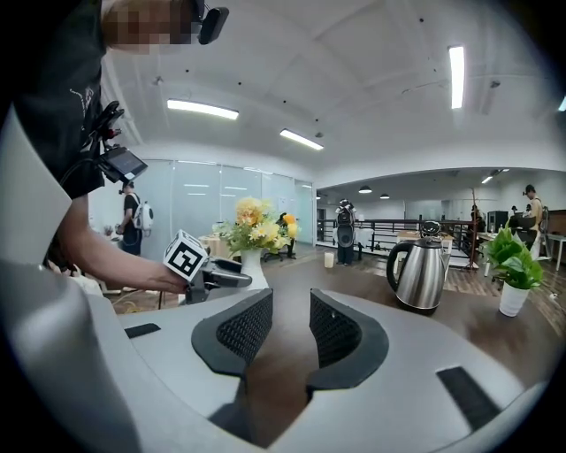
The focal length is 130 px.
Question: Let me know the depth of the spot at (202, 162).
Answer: 2.448 meters

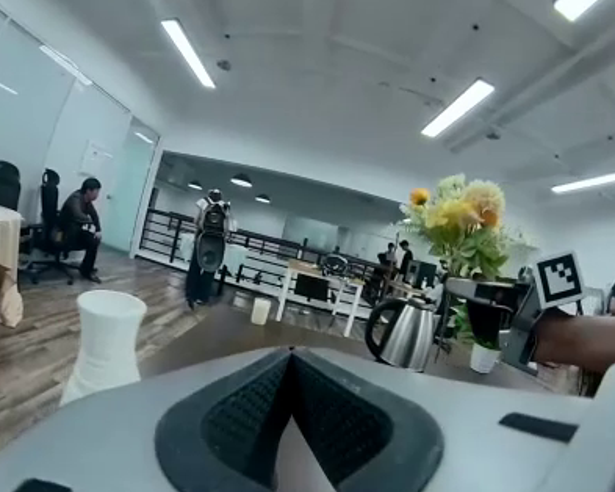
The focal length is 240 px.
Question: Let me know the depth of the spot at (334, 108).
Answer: 3.730 meters

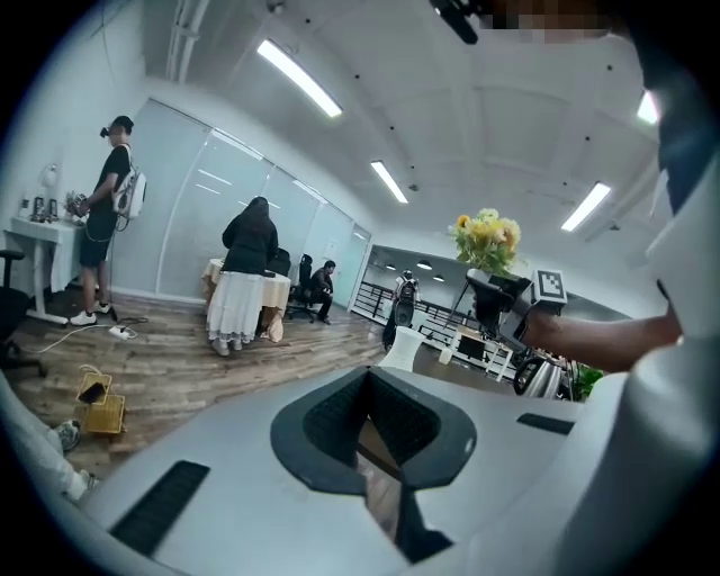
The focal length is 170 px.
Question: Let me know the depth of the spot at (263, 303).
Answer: 1.544 meters

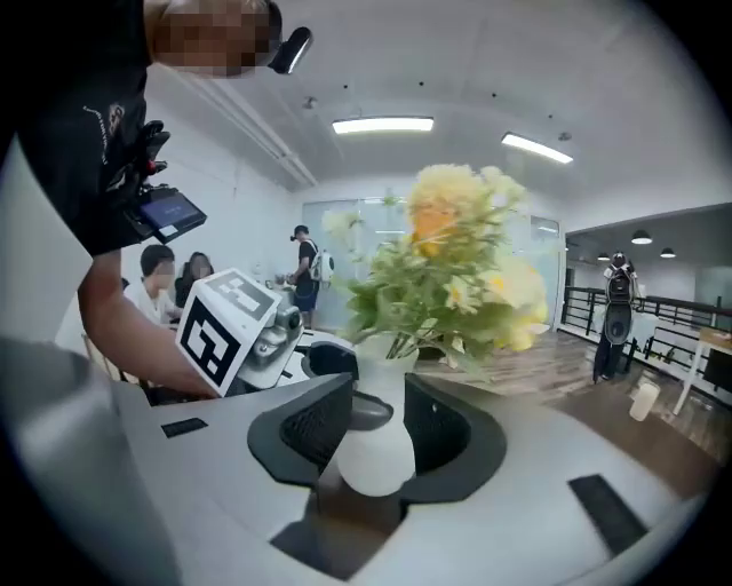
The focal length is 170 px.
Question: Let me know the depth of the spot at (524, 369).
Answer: 1.595 meters

